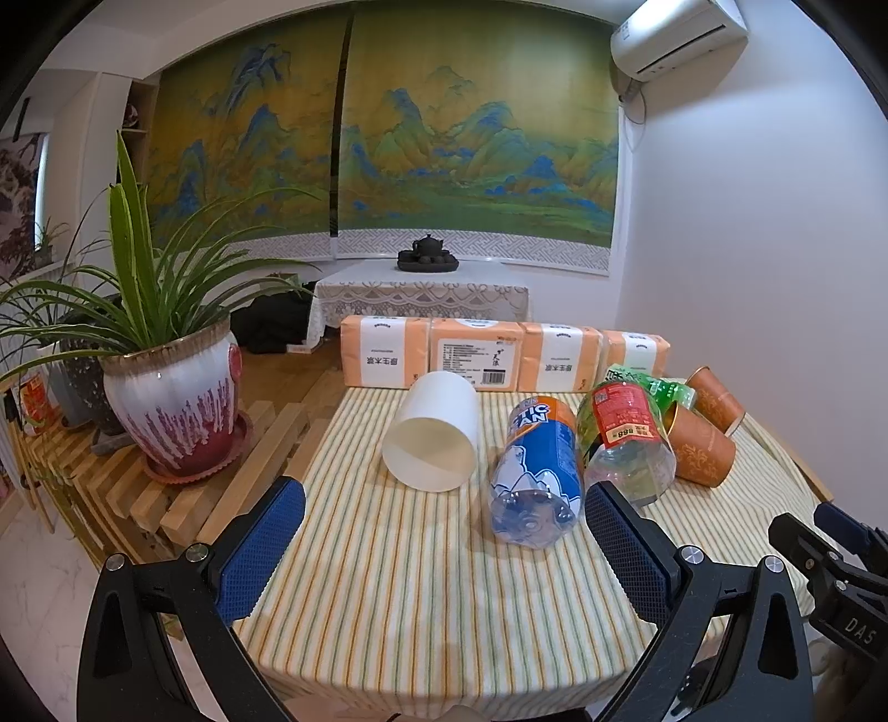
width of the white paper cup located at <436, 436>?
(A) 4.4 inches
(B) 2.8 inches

B

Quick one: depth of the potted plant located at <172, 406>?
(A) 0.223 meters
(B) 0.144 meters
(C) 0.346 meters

A

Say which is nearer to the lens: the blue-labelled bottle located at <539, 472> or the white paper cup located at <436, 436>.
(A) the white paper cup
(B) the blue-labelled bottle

B

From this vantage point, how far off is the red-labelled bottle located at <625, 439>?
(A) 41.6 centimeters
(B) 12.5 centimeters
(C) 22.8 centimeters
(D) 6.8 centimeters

C

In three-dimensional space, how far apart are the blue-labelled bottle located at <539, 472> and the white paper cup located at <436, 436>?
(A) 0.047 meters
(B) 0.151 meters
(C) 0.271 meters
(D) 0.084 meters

D

